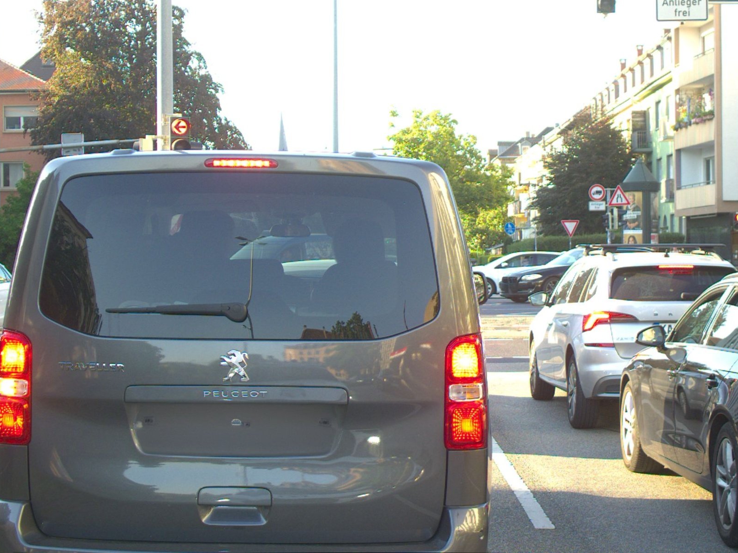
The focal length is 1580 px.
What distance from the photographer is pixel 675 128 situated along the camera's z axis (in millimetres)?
76129

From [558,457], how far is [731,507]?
143 inches

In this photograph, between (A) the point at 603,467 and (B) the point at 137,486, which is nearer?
(B) the point at 137,486

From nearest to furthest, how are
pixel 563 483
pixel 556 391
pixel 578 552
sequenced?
pixel 578 552 → pixel 563 483 → pixel 556 391

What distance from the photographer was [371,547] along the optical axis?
5498mm

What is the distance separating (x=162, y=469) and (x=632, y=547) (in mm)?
3571

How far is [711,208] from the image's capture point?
6989 cm

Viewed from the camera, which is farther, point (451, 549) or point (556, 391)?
point (556, 391)

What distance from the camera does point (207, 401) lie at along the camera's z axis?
5489 mm

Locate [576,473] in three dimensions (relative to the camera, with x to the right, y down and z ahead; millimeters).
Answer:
(1452, 1376, 11081)

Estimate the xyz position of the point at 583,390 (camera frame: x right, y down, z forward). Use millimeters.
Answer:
(1900, 999, 14016)

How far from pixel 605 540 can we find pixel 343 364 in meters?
3.51

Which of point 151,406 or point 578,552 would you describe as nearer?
point 151,406

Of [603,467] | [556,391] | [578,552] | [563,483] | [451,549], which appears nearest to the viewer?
[451,549]

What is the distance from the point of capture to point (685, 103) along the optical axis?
7805cm

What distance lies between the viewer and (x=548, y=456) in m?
12.0

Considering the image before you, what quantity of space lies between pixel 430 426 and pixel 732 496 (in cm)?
317

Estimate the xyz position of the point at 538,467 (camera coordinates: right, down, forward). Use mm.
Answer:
(1225, 1363, 11388)

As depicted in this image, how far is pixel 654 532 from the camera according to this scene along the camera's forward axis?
8.87 meters

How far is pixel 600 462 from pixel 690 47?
210 feet

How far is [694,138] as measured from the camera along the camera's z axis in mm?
72263

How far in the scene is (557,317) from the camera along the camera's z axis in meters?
15.6

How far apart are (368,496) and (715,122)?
65.6 meters
